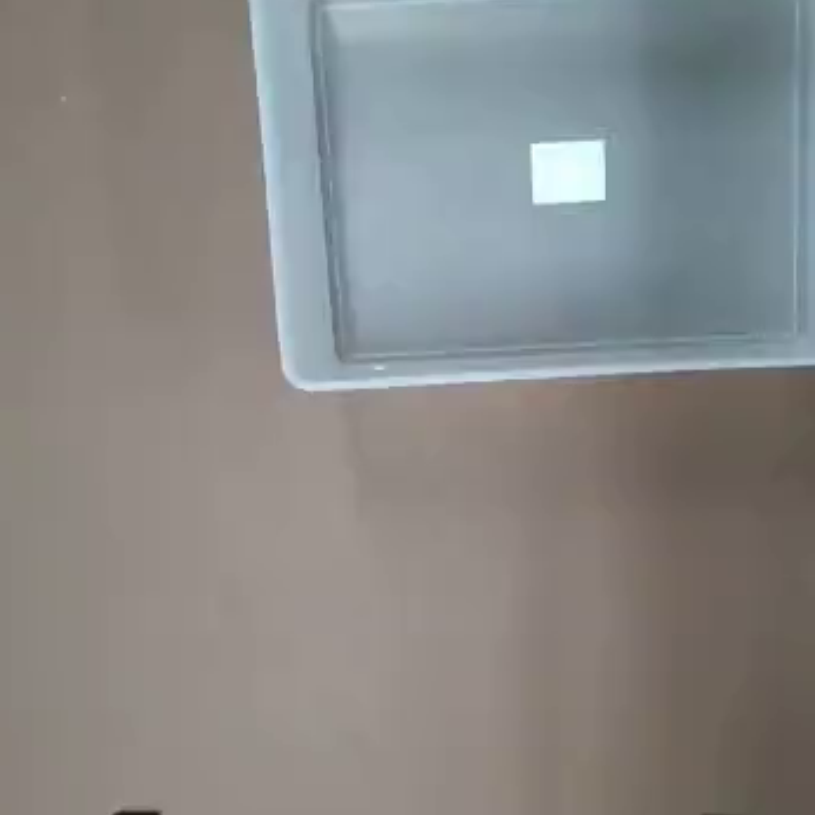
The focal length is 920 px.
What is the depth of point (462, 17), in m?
0.548
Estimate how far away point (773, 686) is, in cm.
61.9
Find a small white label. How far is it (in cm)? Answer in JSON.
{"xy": [568, 173], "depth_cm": 56.4}
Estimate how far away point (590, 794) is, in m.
0.634
